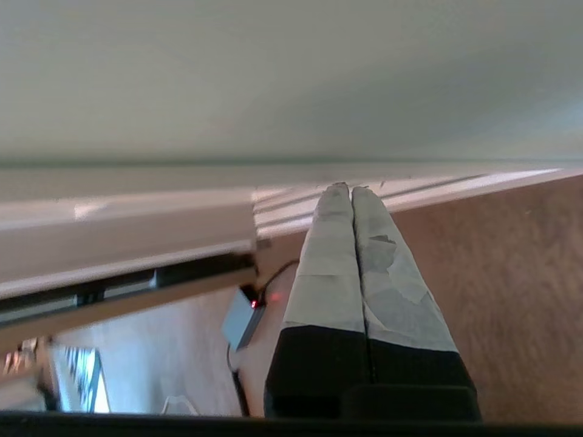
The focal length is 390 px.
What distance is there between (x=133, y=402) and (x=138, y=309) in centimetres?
142.9

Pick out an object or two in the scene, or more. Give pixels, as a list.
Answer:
- sliding wardrobe door (311, 73)

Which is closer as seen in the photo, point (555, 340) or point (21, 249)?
point (555, 340)

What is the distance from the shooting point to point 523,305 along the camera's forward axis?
2.351ft

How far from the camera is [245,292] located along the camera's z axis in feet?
4.286

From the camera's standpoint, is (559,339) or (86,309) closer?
(559,339)

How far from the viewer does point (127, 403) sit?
86.55 inches

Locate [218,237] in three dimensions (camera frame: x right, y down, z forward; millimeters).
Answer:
(-198, 51, 1094)

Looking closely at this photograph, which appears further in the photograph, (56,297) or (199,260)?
(199,260)

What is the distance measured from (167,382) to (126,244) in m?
1.143

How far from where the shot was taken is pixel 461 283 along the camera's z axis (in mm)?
797

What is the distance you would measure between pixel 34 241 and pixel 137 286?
31.2 cm

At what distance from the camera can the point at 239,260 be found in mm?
1306

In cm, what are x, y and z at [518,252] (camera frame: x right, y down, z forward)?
(43.0, 6.4, 71.5)

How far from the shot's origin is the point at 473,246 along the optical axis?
772mm

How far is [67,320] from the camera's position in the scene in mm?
902

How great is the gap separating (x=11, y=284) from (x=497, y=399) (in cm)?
97.9

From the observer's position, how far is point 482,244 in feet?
2.492
